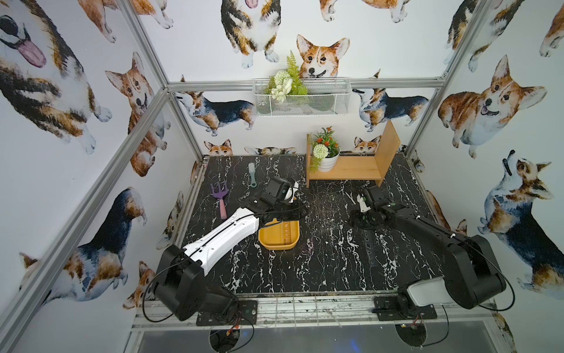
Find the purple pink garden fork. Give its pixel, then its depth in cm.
(220, 193), 108.1 cm
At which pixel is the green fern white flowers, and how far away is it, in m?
(284, 83), 0.803 m
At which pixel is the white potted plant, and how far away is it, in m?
(327, 163), 0.988 m
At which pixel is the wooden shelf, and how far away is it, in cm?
(347, 167), 107.9 cm
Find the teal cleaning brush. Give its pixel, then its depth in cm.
(251, 166), 118.0 cm
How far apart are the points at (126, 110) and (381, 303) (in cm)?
110.0
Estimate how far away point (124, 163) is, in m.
0.667
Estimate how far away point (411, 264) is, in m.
0.861
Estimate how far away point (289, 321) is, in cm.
74.3
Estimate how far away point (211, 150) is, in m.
1.249
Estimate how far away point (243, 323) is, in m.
0.732
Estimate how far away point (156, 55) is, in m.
0.853
